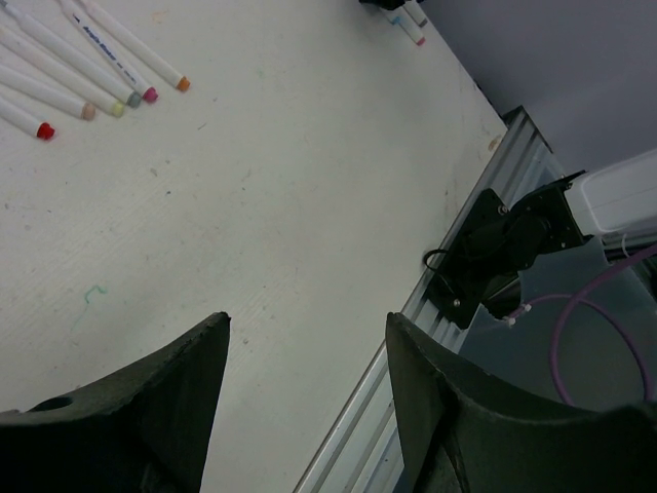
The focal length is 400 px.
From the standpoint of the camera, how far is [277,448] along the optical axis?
0.338 metres

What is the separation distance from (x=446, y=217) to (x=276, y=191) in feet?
0.762

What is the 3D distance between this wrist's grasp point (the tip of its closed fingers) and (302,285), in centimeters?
23.5

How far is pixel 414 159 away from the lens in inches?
19.62

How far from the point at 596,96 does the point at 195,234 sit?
59.4cm

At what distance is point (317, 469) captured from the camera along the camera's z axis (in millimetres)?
351

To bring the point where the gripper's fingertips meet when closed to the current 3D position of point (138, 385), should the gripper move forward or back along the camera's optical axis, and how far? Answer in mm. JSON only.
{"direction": "back", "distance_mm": 69}

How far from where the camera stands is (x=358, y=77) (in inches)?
18.71

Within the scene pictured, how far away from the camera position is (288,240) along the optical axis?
384 millimetres

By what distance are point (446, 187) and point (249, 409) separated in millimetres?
357

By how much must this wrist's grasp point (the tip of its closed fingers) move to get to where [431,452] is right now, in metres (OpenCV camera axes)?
(0.029, 0.020, -0.062)

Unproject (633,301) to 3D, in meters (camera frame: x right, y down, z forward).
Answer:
(0.550, 0.095, 0.728)

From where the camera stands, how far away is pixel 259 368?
0.344 metres

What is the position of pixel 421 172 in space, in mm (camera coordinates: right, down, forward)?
(108, -97, 501)

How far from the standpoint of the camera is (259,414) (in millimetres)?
336

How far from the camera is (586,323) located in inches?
24.76

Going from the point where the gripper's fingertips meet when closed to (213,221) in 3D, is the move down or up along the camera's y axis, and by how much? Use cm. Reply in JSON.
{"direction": "up", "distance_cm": 4.9}

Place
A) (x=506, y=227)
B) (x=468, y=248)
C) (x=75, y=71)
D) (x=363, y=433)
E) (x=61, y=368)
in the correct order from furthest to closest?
(x=468, y=248), (x=506, y=227), (x=363, y=433), (x=75, y=71), (x=61, y=368)

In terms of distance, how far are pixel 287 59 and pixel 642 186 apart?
355mm

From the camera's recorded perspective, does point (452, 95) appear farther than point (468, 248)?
Yes

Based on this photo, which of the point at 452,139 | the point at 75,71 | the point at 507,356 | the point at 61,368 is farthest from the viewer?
the point at 452,139

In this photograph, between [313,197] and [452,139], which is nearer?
[313,197]

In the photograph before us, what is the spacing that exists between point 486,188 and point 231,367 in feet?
1.368

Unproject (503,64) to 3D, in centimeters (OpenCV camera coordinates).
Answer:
(26.1, -28.7, 61.3)

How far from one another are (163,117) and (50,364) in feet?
0.689

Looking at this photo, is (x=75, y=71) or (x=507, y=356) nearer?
(x=75, y=71)

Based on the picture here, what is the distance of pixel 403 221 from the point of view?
468 millimetres
